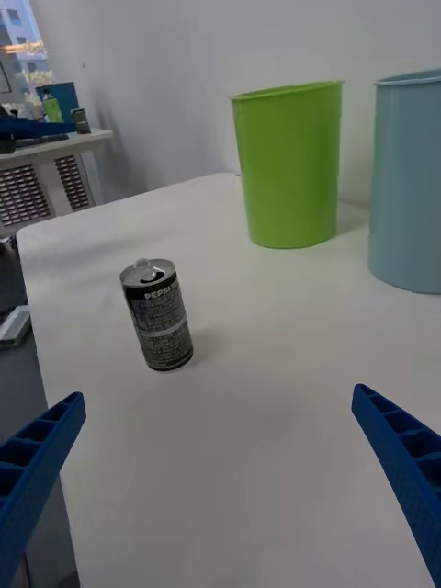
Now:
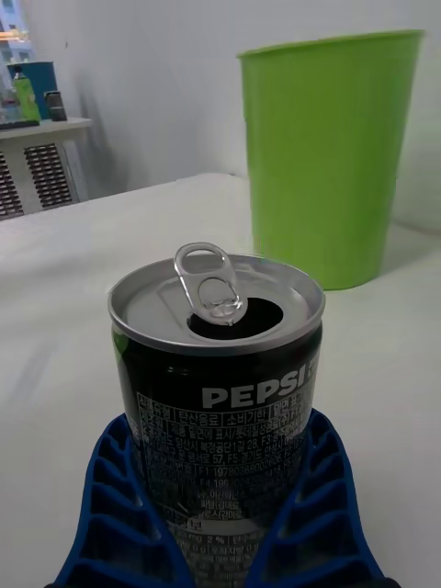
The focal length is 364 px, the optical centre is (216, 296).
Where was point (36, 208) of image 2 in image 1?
[67, 209]
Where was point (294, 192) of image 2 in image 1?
[269, 183]
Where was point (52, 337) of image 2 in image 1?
[118, 283]
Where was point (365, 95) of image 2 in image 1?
[306, 122]
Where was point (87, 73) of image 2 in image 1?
[105, 90]
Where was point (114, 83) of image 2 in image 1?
[130, 98]
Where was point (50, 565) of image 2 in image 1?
[143, 366]
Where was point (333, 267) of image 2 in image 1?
[299, 232]
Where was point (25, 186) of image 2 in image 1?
[54, 191]
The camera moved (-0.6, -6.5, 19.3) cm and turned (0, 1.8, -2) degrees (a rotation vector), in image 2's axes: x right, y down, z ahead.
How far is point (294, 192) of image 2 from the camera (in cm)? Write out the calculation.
Same point in image 1: (269, 183)
Lens distortion: small
Corrected for the turn = (269, 183) rotated by (0, -1.8, 2) degrees = (261, 185)
Disparity in x = 261 - 294 = -33 px
Pixels from centre = 261 - 216 = 45 px
Depth = (focal length × move right - pixels from centre × move ahead) / disparity = (364 × (-0.6) - 45 × 19.3) / (-33) = (-218.4 - 868.5) / (-33) = -1086.9 / (-33) = 32.9 cm
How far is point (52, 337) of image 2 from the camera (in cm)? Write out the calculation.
Same point in image 1: (118, 283)
Lens distortion: small
Corrected for the turn = (118, 283) rotated by (0, -1.8, 2) degrees = (106, 279)
Disparity in y = 279 - 337 = -58 px
Pixels from centre = 279 - 296 = -17 px
Depth = (focal length × move down - pixels from centre × move ahead) / disparity = (364 × (-6.5) - (-17) × 19.3) / (-58) = (-2366 - (-328.1)) / (-58) = -2037.9 / (-58) = 35.1 cm
